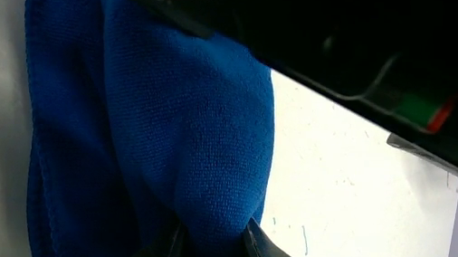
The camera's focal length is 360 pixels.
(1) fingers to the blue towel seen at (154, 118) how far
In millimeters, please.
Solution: 52 mm
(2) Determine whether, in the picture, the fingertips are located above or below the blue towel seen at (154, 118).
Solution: below
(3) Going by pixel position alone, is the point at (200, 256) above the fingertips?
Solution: no
